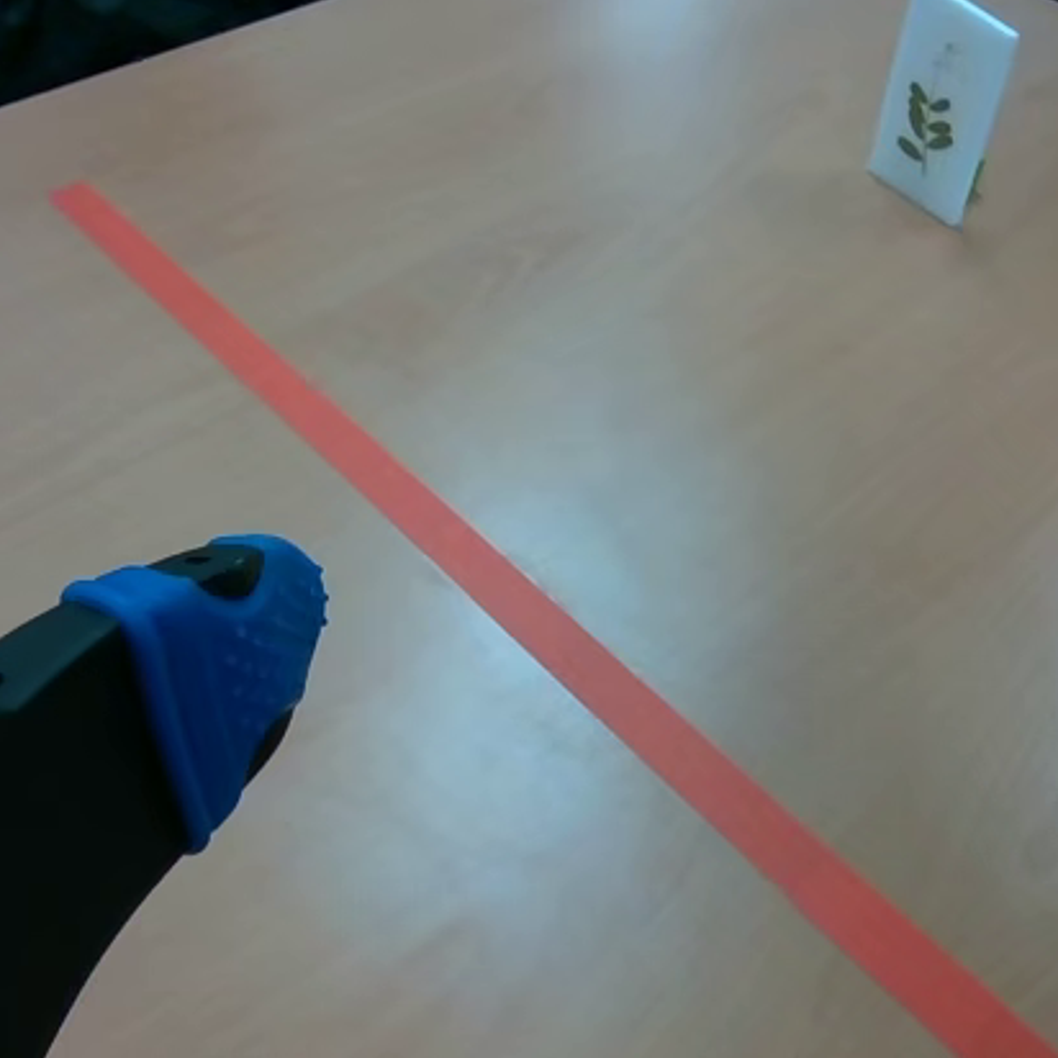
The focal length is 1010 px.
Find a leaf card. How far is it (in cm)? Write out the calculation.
Location: (943, 65)
Opposite edges: (911, 199), (969, 2)
Size in the image = √((969 - 911)² + (199 - 2)²) = 205 px
Actual size ≈ 9.1 cm
Depth = focal length · actual size / size in the image = 1010 · 9.1 / 205 = 44.8 cm
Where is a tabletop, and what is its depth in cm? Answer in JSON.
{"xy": [584, 335], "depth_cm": 43.0}
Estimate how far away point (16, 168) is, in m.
0.490
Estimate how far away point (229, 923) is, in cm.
27.7
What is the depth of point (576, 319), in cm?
43.6
